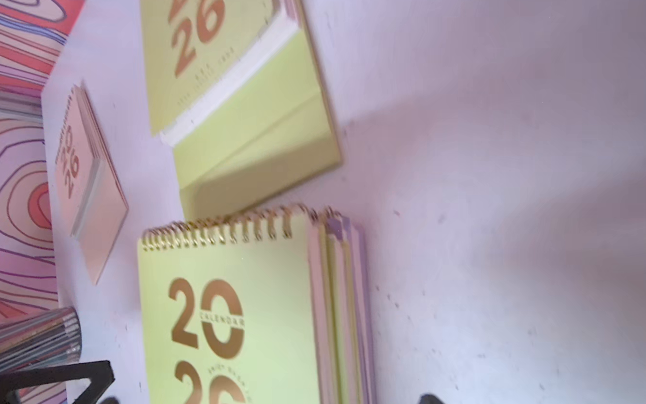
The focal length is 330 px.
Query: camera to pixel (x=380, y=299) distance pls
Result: 16.9 cm.
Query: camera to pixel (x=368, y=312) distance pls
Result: 17.0 cm.
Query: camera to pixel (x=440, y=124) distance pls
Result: 15.5 cm.
